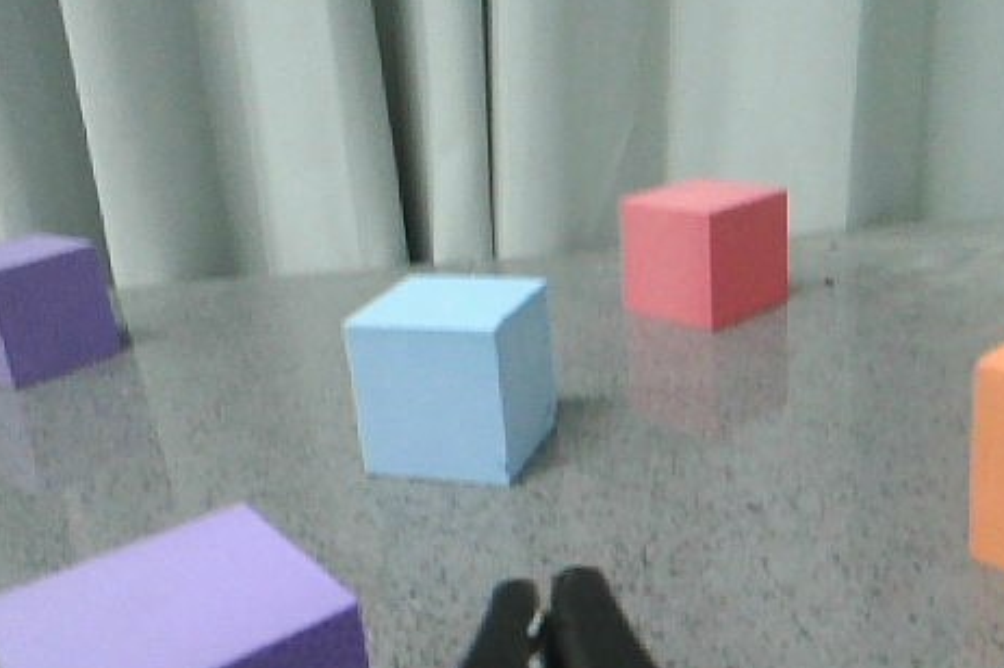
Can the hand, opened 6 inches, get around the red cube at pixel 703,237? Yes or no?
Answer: Yes
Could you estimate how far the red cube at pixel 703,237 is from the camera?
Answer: 51.4 centimeters
